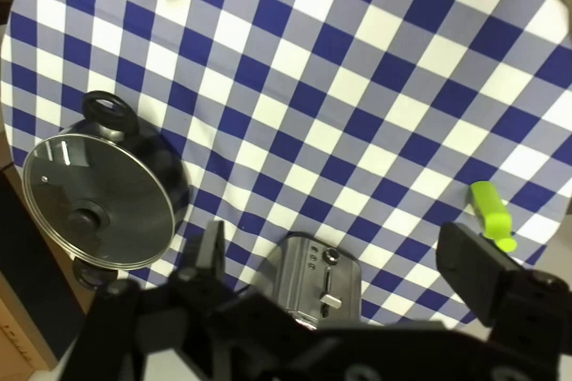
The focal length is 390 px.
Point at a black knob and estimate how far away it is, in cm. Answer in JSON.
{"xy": [82, 218], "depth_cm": 53.8}
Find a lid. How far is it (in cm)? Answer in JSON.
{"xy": [99, 202], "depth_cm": 56.8}
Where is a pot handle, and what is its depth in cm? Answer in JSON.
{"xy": [115, 118], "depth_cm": 51.5}
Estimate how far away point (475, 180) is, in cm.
55.1
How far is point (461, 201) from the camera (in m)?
0.571
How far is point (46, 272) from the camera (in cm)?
104.8
